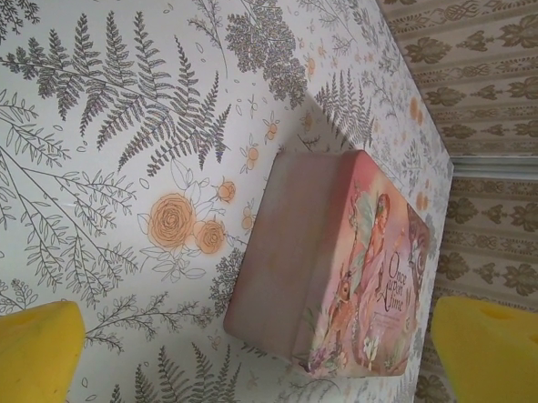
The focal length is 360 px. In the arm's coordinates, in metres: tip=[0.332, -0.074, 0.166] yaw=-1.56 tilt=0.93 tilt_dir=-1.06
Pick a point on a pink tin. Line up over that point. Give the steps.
Pink tin: pixel (321, 257)
Where the gripper would land: (45, 239)
Offset right in the image ≈ 0.162 m
Offset up in the image ≈ -0.032 m
Image right, in the arm's axes = (cos(yaw), sin(yaw)) = (cos(-1.56), sin(-1.56)) = (0.011, -1.000)
Image up, in the arm's axes = (-sin(yaw), cos(yaw)) = (1.000, 0.011)
Move = offset right · image right + offset up · image up = 0.162 · (0.011, -1.000) + (-0.032) · (1.000, 0.011) = (-0.030, -0.162) m
New position = tip + move = (0.332, -0.074) + (-0.030, -0.162) = (0.302, -0.236) m
Length of the move = √((-0.030)² + (-0.162)²) = 0.165 m
Lined up to begin with (within 0.02 m)? 0.165 ≥ 0.02, so no
